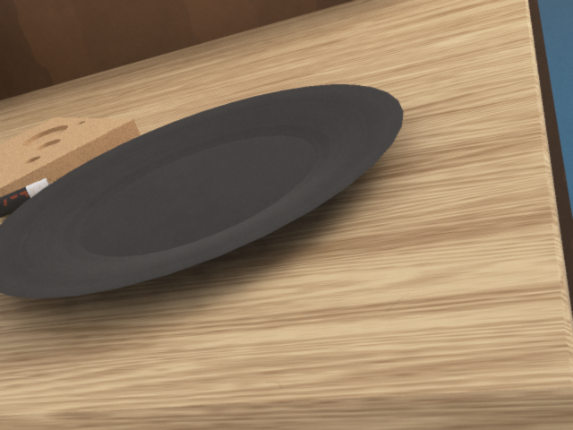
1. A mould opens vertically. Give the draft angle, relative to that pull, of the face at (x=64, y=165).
0°
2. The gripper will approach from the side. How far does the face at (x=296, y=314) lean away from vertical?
90°
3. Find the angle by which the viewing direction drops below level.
24°
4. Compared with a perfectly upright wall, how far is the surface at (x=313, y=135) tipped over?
73°
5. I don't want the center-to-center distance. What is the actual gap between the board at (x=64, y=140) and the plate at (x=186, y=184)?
0.064 metres
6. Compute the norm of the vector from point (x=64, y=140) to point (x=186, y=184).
0.229 metres
